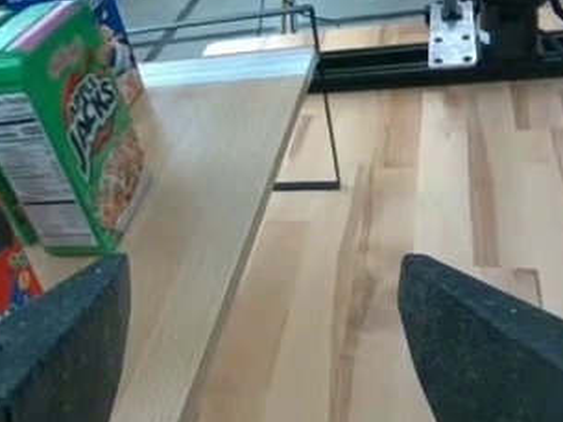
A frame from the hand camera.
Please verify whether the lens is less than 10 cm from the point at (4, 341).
yes

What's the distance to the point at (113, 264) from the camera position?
9.8 cm

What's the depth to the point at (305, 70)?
45.1 cm

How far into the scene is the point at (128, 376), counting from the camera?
26.0 cm

